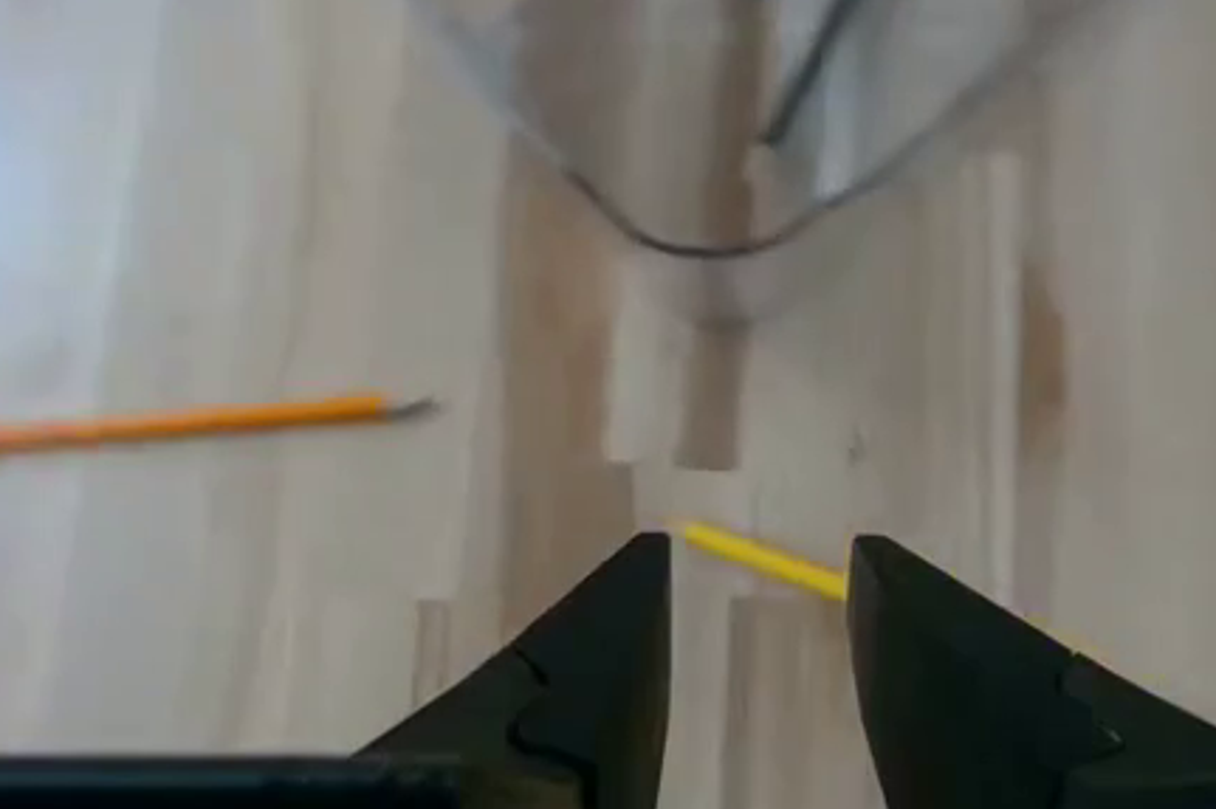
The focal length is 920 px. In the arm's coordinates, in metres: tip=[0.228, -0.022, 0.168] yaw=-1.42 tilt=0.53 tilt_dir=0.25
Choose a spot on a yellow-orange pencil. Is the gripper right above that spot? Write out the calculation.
Yellow-orange pencil: at (813, 570)
Spot straight below the gripper: (762, 585)
Offset right in the image ~ 0.016 m
Offset up in the image ~ 0.005 m
Image right, in the arm's axes = (cos(yaw), sin(yaw)) = (cos(-1.42), sin(-1.42)) = (0.150, -0.989)
Image up, in the arm's axes = (-sin(yaw), cos(yaw)) = (0.989, 0.150)
Move = offset right * image right + offset up * image up = 0.016 * (0.150, -0.989) + 0.005 * (0.989, 0.150) = (0.007, -0.015) m
Goal = tip + move = (0.228, -0.022) + (0.007, -0.015) = (0.235, -0.037) m
Length of the move = sqrt(0.007**2 + (-0.015)**2) = 0.017 m
Lined up (within 0.02 m)? 0.017 < 0.02, so yes
